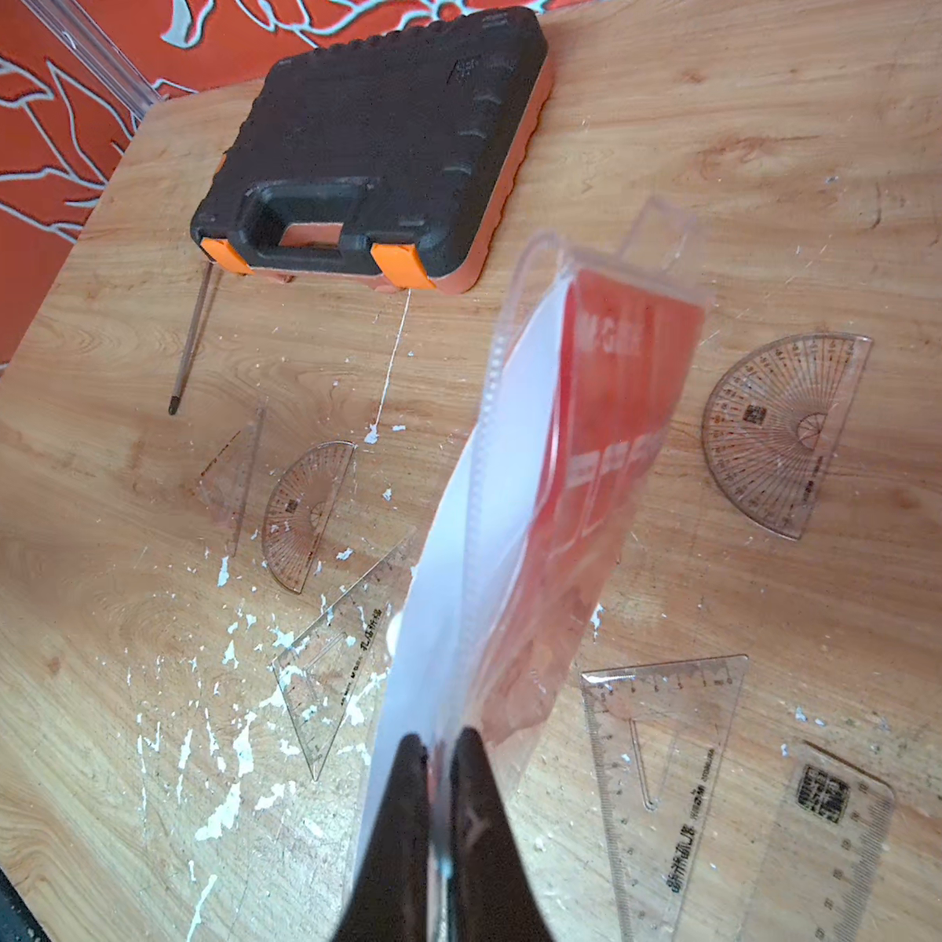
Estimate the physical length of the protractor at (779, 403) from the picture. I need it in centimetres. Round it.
~9 cm

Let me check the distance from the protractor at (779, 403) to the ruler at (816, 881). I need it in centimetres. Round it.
~18 cm

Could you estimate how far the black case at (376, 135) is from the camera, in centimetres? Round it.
~38 cm

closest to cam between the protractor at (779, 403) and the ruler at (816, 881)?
the ruler

